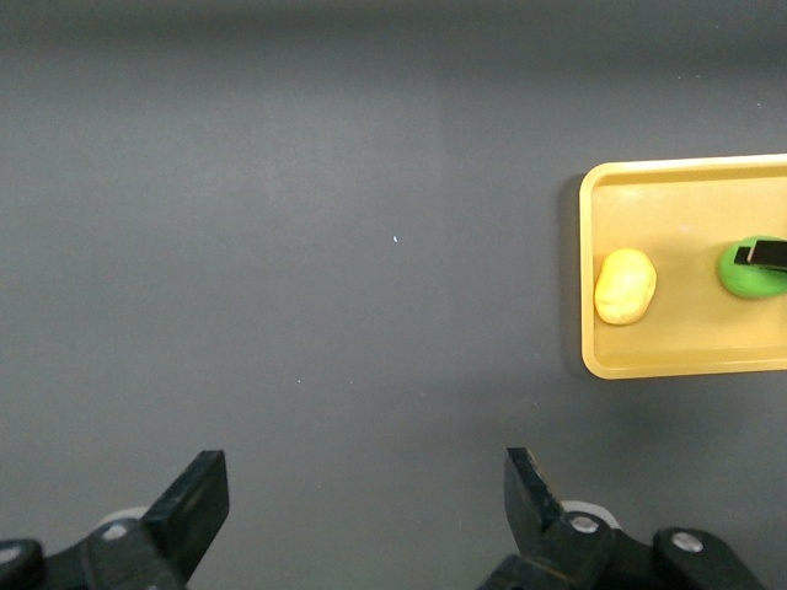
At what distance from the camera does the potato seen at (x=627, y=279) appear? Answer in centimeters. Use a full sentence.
Measured from the camera, the potato seen at (x=627, y=279) is 54 cm away.
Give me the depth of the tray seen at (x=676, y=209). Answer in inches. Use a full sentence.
From the viewpoint of this photo, the tray seen at (x=676, y=209) is 23 in away.
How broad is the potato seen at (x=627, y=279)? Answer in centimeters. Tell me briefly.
Edge to edge, the potato seen at (x=627, y=279) spans 6 cm.
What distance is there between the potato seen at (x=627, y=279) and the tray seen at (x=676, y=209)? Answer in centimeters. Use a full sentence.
The actual distance between the potato seen at (x=627, y=279) and the tray seen at (x=676, y=209) is close to 13 cm.
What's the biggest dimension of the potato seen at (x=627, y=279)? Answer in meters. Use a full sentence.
The true length of the potato seen at (x=627, y=279), not its pixel size, is 0.09 m.
